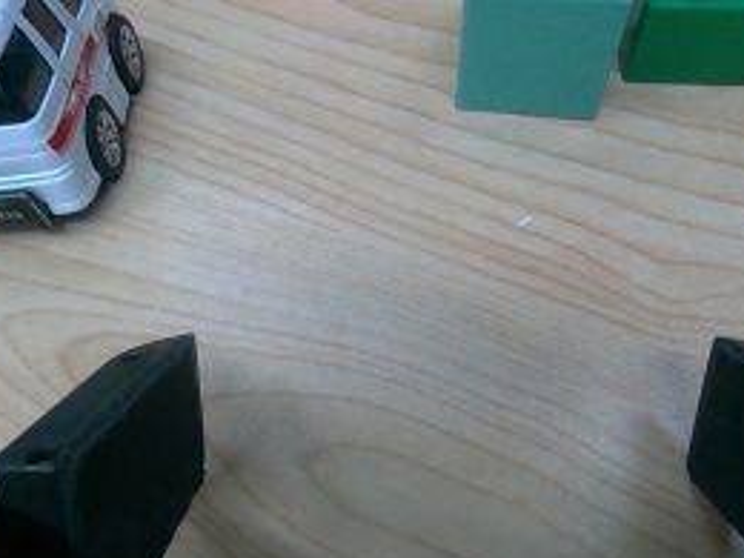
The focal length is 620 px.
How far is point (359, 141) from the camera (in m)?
0.139
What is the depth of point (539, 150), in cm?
13.5
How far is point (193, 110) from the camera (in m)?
0.146
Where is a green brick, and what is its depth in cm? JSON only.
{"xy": [539, 44], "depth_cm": 12.5}
